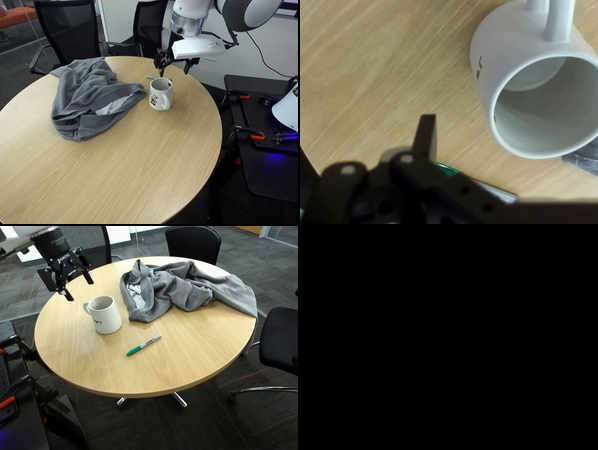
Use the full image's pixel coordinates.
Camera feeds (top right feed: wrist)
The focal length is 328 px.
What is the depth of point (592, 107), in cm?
24.8
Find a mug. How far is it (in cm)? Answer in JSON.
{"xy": [513, 32], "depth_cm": 22.9}
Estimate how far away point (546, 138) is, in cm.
25.3
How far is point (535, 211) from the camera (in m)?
0.09
